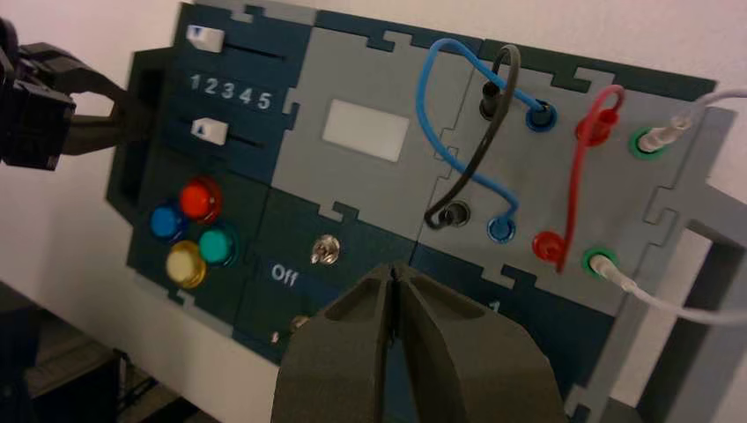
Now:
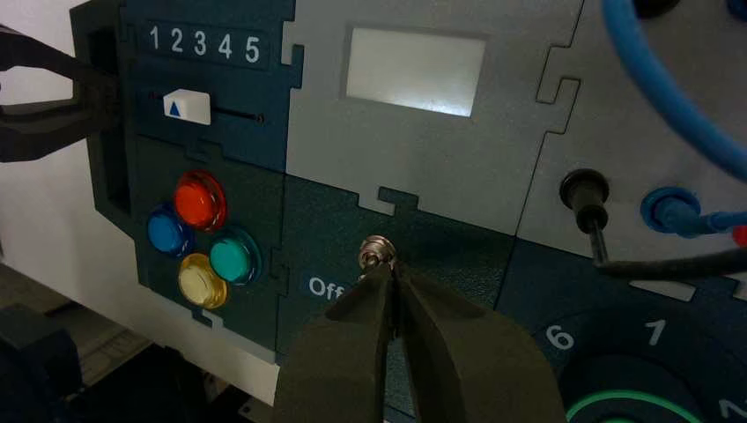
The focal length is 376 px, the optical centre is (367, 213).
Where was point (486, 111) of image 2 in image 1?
[406, 160]
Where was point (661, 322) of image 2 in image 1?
[497, 303]
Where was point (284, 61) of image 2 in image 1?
[284, 111]
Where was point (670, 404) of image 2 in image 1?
hidden
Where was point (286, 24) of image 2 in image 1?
[290, 89]
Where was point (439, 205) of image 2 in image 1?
[371, 217]
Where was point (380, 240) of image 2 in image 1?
[329, 238]
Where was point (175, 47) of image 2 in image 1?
[209, 90]
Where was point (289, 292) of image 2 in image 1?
[255, 276]
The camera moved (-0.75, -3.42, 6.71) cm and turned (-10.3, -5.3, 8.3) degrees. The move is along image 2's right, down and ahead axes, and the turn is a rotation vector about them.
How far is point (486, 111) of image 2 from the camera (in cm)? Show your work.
Same point in image 1: (406, 160)
Lens distortion: small
Without the rotation = (406, 160) rotated by (10.3, 5.3, -8.3) degrees = (430, 79)
Parallax in x = 430 − 486 = -56 px
Pixels from centre = 430 − 367 = 63 px
Depth = (focal length × move right − pixels from centre × move ahead) ÷ parallax = (376 × (-0.75) − 63 × 6.71) ÷ (-56) = (-282 − 422.73) ÷ (-56) = -704.73 ÷ (-56) = 12.6 cm
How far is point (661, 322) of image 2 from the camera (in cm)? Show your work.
Same point in image 1: (497, 303)
Lens distortion: small
Without the rotation = (497, 303) rotated by (10.3, 5.3, -8.3) degrees = (541, 214)
Parallax in x = 541 − 661 = -120 px
Pixels from centre = 541 − 367 = 174 px
Depth = (focal length × move right − pixels from centre × move ahead) ÷ parallax = (376 × (-0.75) − 174 × 6.71) ÷ (-120) = (-282 − 1167.54) ÷ (-120) = -1449.54 ÷ (-120) = 12.1 cm
